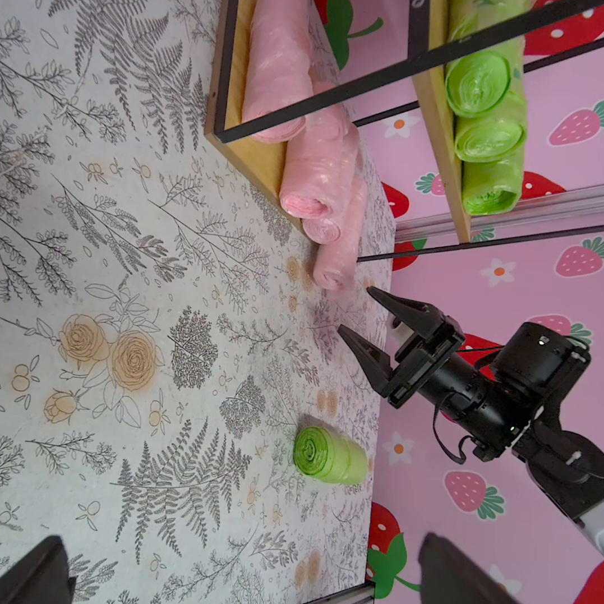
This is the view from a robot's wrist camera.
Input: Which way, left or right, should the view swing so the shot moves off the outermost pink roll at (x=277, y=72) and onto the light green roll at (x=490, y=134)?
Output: right
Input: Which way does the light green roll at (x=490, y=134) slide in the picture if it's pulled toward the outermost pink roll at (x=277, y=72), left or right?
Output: left
